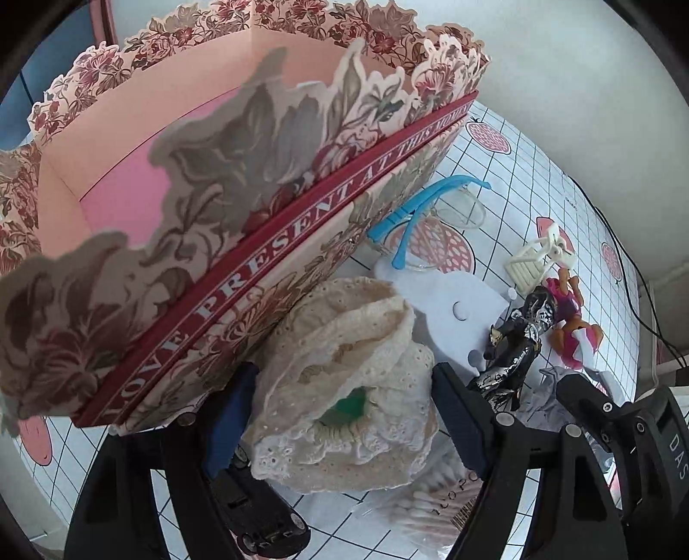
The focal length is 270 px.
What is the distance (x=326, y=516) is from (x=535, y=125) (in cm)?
58.8

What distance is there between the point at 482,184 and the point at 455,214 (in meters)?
0.058

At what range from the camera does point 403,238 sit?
16.1cm

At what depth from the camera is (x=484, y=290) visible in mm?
163

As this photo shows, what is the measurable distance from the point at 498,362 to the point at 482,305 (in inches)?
1.60

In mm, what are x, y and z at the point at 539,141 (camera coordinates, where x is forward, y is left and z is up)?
(313, -363, 286)

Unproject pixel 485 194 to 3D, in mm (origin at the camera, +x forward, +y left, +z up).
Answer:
(206, -135, 96)

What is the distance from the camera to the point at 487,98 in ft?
1.039

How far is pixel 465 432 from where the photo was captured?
7.4 centimetres

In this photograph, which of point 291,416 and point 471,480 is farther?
point 471,480

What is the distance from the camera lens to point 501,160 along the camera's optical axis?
23.4 cm

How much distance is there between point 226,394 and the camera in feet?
0.275

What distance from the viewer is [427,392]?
0.101m

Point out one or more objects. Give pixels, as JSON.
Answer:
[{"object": "blue-framed glasses", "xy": [413, 215]}, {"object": "cream lace cloth", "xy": [344, 379]}, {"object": "floral gift box", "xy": [215, 241]}, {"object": "dark toy car", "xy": [258, 512]}]

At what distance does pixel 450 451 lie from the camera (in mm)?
125

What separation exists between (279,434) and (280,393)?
1.6cm

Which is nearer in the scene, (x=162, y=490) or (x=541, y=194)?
(x=162, y=490)

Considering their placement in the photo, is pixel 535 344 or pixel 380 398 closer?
pixel 380 398
